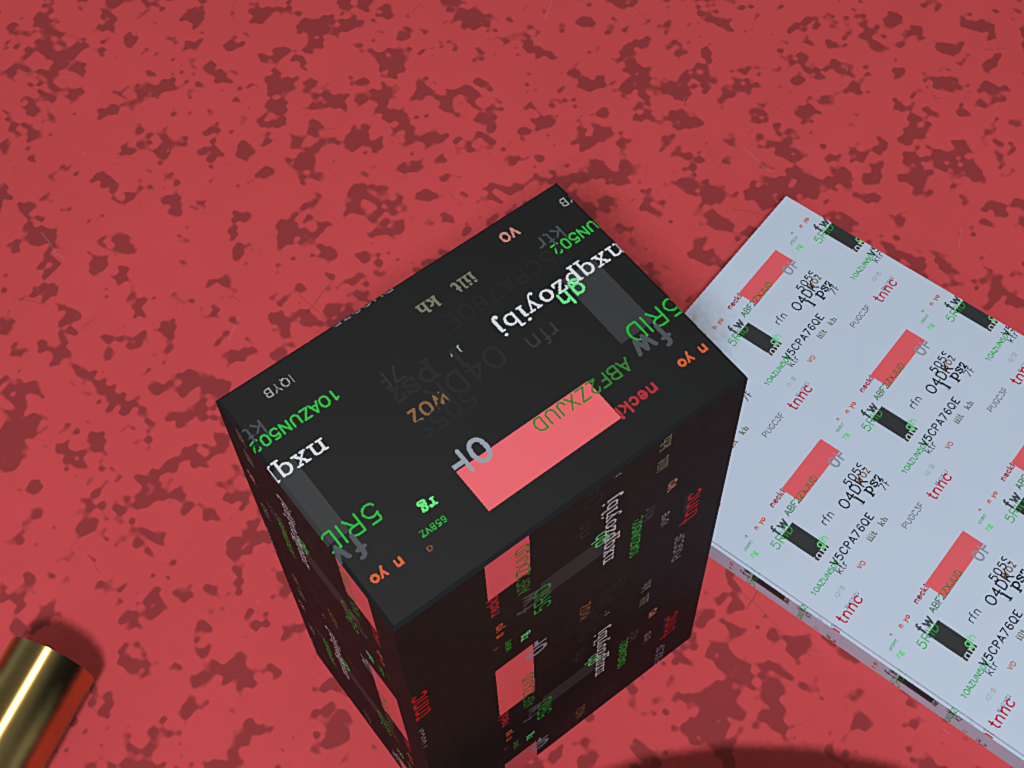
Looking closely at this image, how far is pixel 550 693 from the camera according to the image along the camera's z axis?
1.336 feet

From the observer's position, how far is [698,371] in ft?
1.069

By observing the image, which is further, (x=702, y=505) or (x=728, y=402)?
(x=702, y=505)

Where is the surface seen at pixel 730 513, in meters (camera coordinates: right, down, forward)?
(0.067, 0.040, 0.474)

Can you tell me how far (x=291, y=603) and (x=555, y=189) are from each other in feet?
0.603

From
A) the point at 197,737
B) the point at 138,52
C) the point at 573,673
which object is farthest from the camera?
the point at 138,52

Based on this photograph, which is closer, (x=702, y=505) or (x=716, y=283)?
(x=702, y=505)

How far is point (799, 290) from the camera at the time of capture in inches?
20.20

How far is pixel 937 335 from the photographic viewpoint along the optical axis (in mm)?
503

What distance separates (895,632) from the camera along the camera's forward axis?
45.4 centimetres

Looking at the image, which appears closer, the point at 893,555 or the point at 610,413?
the point at 610,413

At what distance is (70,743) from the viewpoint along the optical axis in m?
0.454

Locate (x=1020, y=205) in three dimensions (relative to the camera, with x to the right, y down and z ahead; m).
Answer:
(0.179, -0.063, 0.540)

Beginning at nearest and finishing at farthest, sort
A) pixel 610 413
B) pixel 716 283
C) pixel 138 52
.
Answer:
pixel 610 413
pixel 716 283
pixel 138 52

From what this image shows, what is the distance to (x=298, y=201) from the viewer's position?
1.799 feet

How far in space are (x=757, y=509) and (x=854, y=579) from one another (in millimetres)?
36

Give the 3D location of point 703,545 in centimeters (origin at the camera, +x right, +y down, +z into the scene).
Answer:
(5.0, 4.2, 39.9)

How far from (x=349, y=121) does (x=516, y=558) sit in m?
0.290

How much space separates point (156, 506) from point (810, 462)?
208 millimetres

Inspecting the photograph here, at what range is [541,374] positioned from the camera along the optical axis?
1.071 ft

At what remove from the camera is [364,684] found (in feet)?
1.310

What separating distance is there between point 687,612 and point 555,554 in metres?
0.122

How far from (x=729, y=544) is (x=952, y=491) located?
2.84 inches
